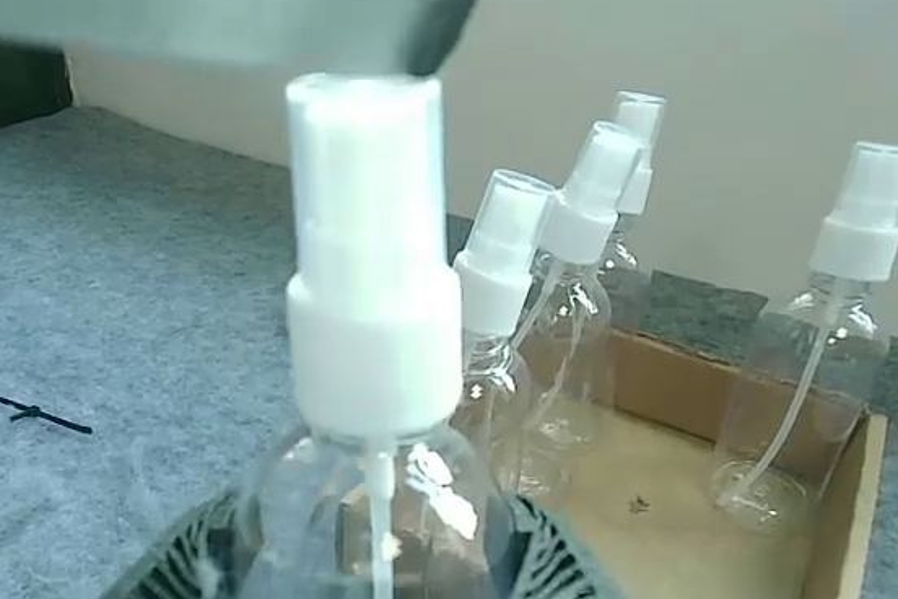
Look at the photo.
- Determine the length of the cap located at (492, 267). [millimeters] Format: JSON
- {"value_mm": 44}
